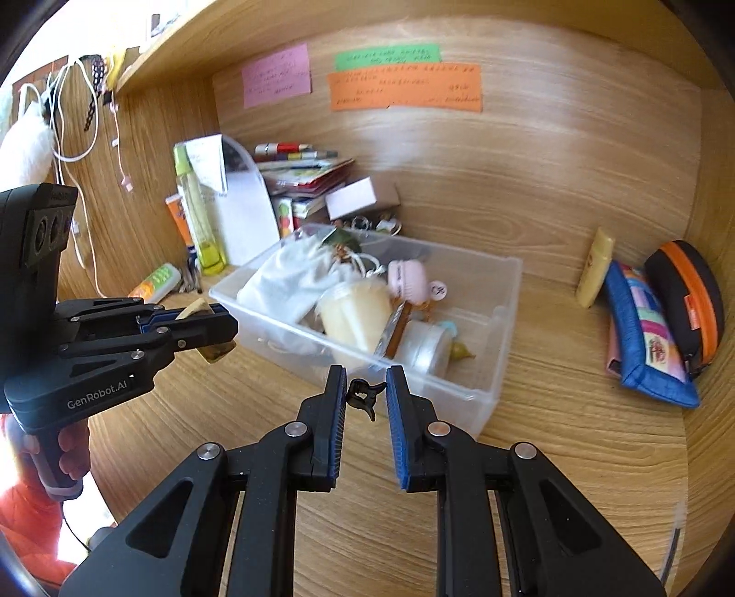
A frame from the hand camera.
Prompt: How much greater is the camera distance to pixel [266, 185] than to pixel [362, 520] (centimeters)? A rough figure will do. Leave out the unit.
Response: 18

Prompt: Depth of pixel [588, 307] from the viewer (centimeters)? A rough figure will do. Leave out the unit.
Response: 28

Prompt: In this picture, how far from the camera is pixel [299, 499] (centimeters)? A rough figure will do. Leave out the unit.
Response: 16

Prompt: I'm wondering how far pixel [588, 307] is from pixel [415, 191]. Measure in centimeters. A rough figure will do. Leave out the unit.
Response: 28

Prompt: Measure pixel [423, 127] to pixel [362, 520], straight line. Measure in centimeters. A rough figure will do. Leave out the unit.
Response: 41

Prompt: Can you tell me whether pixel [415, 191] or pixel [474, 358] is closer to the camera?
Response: pixel [474, 358]

